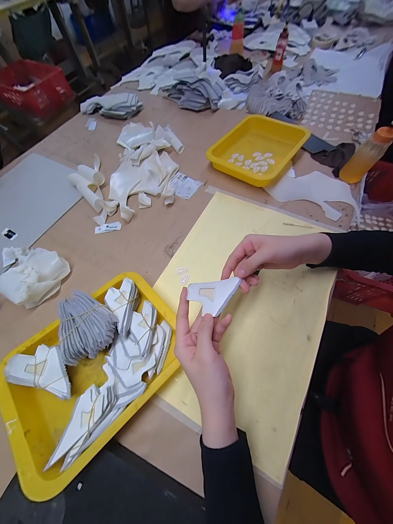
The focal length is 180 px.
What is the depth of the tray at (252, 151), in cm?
50.7
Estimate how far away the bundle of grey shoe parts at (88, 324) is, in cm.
29.4
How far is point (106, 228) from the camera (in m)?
0.445
